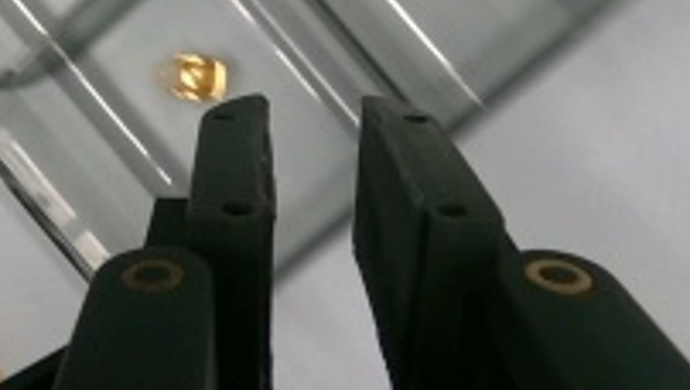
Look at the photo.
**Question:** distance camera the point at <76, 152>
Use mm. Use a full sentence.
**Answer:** The distance from the camera to the point at <76, 152> is 161 mm.

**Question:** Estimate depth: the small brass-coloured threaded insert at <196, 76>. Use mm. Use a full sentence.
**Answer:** The z-distance from the camera to the small brass-coloured threaded insert at <196, 76> is 157 mm.

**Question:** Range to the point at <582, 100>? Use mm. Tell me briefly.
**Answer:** The scene depth at the point at <582, 100> is 164 mm.

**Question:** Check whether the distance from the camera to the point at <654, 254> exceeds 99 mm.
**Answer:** Yes

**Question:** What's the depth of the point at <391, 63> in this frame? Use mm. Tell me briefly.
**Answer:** The point at <391, 63> sits 160 mm from the camera.

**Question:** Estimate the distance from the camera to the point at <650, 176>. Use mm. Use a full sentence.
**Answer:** By my estimate, the point at <650, 176> is 167 mm from the camera.

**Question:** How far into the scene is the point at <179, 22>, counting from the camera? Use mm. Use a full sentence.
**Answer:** In this image, the depth of the point at <179, 22> is roughly 157 mm.

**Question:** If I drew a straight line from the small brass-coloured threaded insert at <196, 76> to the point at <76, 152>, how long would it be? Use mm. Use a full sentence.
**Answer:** As the crow flies, the small brass-coloured threaded insert at <196, 76> to the point at <76, 152> is 33 mm.

